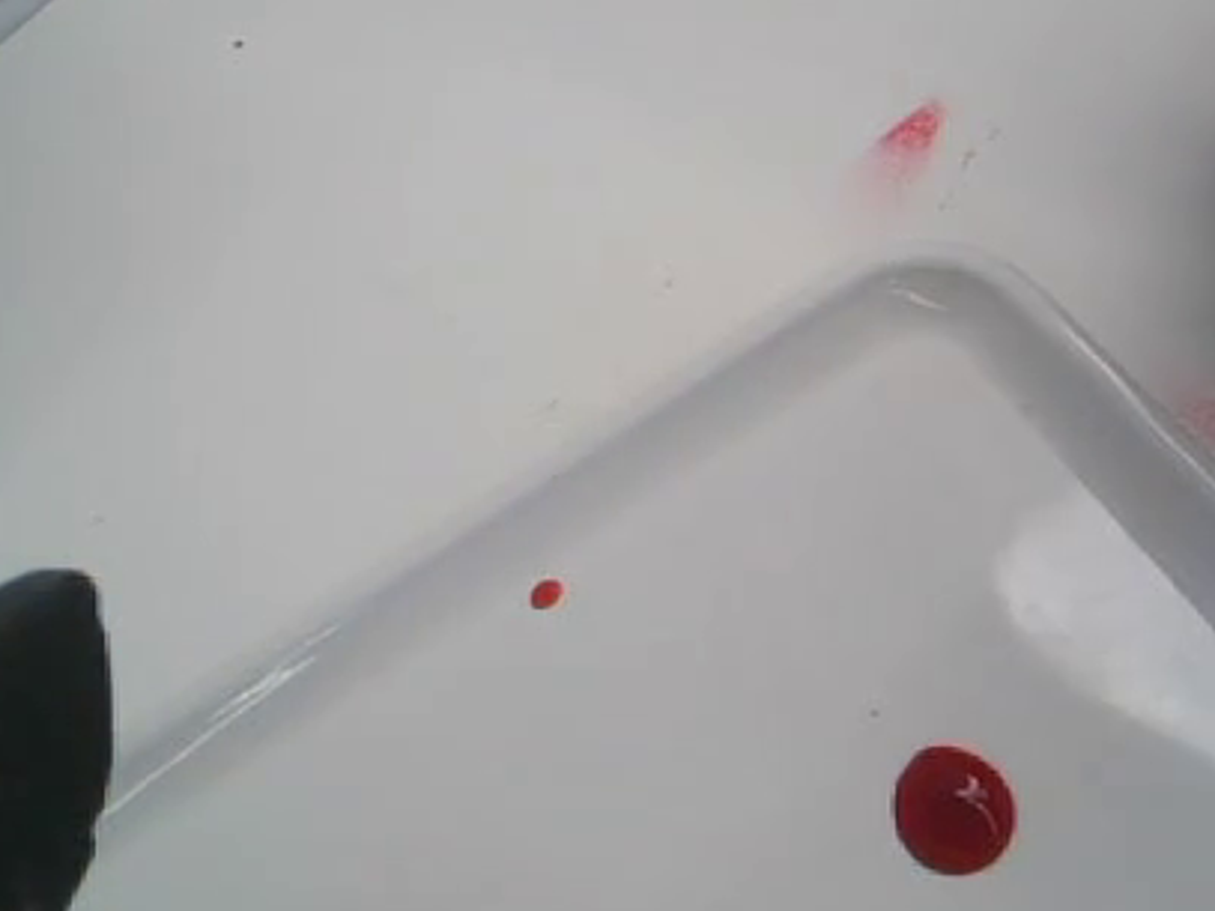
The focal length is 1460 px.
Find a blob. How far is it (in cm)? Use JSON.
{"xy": [956, 810], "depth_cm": 26.3}
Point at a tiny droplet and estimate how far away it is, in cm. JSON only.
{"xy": [541, 598], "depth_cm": 31.0}
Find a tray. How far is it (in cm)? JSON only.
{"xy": [1144, 470], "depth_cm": 28.7}
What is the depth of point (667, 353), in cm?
33.6
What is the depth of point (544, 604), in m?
0.31
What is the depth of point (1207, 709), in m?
0.26
